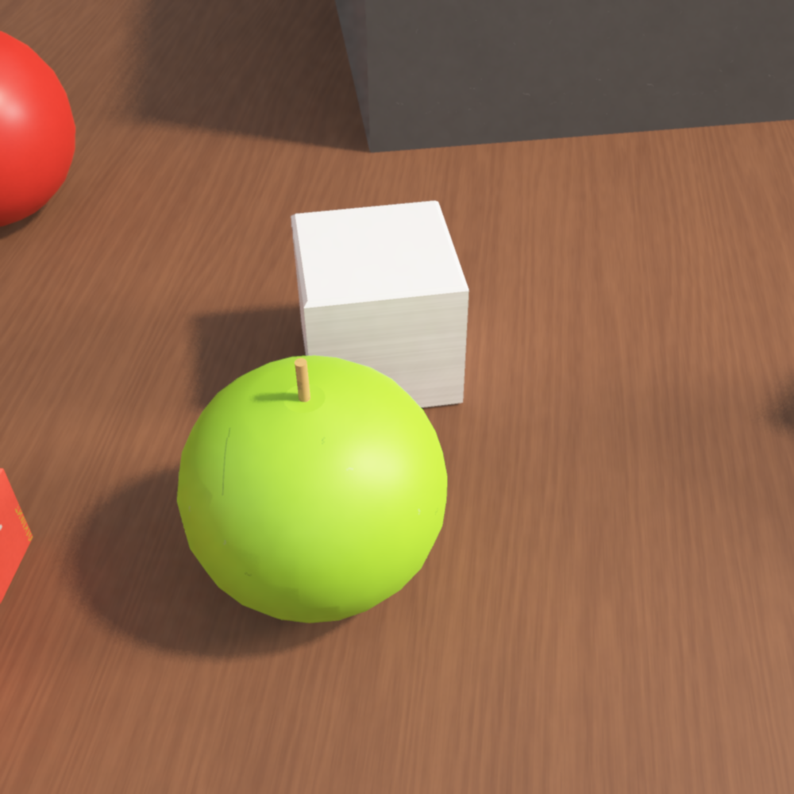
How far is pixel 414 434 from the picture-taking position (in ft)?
0.684

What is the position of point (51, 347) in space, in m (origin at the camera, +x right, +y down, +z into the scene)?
(-0.109, -0.016, 0.304)

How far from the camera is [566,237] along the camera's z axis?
1.131 feet

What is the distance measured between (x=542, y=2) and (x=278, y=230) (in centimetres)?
12.9

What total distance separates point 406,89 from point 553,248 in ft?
0.296

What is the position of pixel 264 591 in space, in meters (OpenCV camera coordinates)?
(-0.028, 0.041, 0.202)

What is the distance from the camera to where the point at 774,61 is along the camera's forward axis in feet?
1.266

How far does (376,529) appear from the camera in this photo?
198mm

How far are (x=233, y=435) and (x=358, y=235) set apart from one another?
91 millimetres

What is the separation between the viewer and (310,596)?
20.1 cm

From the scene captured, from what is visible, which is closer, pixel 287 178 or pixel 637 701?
pixel 637 701

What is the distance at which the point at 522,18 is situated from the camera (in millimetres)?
359

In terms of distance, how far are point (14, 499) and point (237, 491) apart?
2.92 inches

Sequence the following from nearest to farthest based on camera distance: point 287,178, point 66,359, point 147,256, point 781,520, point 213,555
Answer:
point 213,555 < point 781,520 < point 66,359 < point 147,256 < point 287,178

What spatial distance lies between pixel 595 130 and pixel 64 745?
305mm

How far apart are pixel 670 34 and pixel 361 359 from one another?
0.204m

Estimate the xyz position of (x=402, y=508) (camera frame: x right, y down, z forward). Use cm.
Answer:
(0.1, 2.3, 20.1)

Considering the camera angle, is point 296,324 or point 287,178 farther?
point 287,178

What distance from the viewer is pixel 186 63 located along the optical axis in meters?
0.450

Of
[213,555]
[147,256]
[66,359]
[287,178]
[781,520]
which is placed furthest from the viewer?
[287,178]

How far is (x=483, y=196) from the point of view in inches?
14.37

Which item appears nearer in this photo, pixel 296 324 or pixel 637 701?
pixel 637 701

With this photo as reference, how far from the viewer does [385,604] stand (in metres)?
0.234
